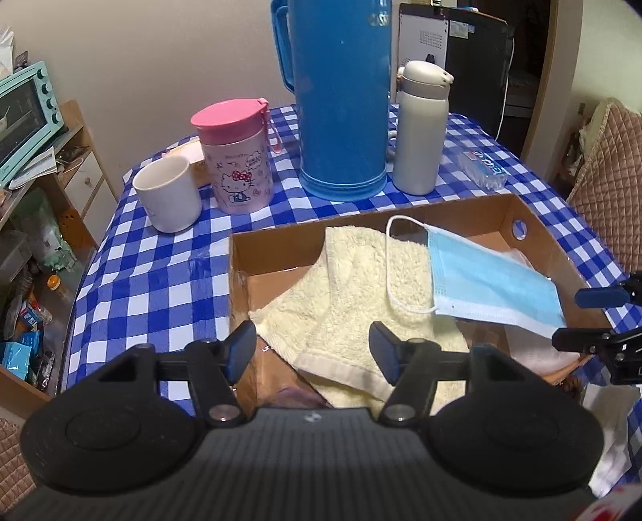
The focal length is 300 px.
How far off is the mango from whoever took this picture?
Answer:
I can't spot any mango.
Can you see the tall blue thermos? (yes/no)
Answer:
yes
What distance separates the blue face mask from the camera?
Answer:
21.6 centimetres
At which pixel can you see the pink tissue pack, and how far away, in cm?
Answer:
I'd need a view that shows the pink tissue pack, and this one doesn't.
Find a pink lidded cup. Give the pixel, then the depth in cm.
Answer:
(x=237, y=156), 33.7 centimetres
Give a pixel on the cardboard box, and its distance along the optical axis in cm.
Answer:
(x=534, y=225), 27.7 centimetres
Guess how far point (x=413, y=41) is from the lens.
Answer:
78.3 centimetres
